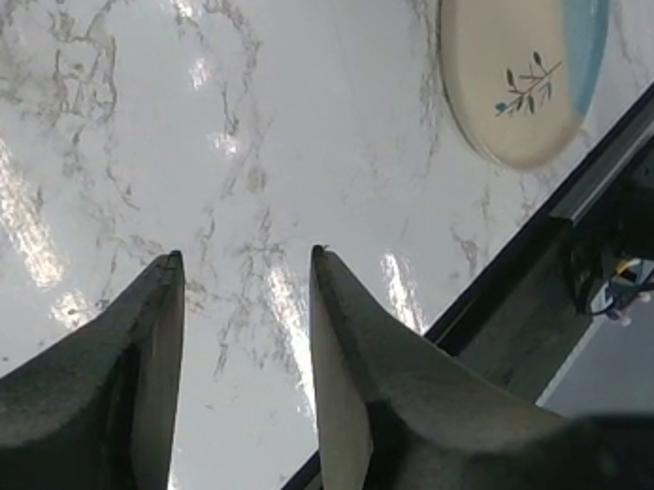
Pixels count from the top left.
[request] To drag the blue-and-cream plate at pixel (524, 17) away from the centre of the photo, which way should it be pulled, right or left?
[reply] right
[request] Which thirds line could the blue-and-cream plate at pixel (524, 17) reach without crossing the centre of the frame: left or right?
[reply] right
